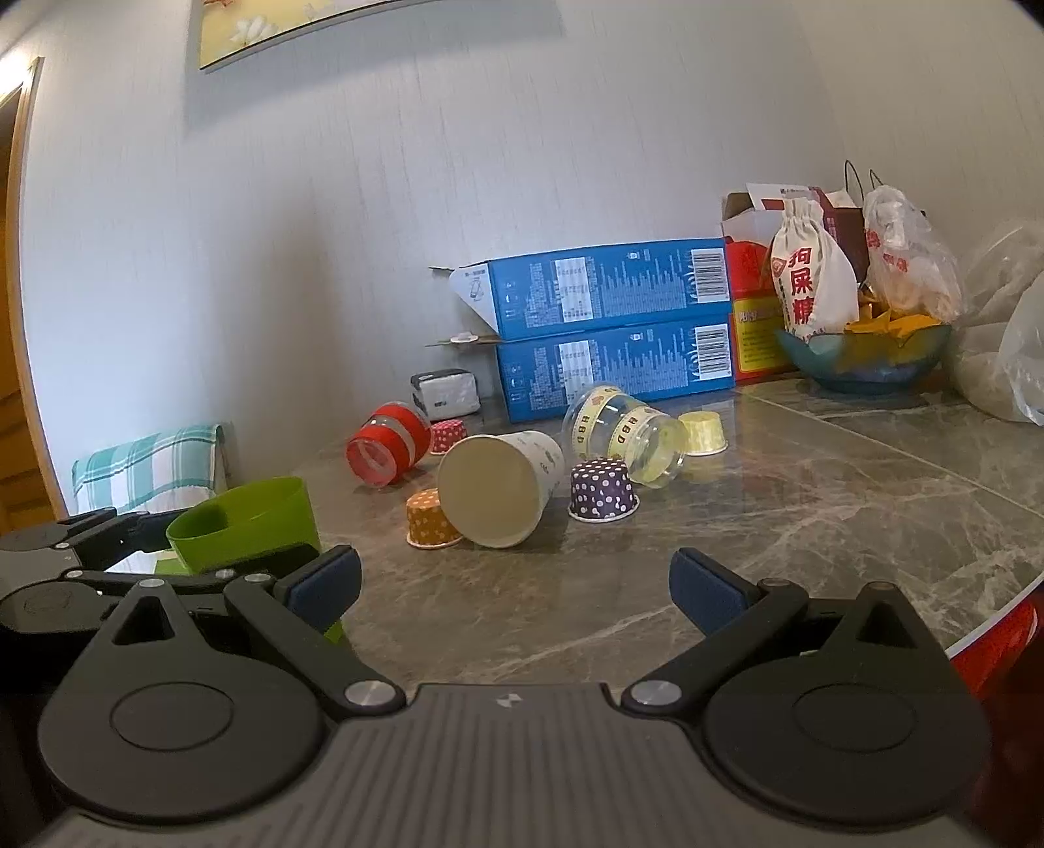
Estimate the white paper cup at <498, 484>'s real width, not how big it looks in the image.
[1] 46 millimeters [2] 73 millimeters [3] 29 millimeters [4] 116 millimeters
2
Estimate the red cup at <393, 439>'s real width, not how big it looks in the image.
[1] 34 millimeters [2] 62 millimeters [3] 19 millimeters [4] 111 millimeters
2
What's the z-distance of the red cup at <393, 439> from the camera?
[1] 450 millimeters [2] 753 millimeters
1
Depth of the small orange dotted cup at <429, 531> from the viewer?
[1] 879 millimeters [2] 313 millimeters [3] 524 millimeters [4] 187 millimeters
2
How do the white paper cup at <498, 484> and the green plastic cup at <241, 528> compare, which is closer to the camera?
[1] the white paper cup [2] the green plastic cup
2
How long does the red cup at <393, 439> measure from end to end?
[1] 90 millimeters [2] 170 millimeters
1
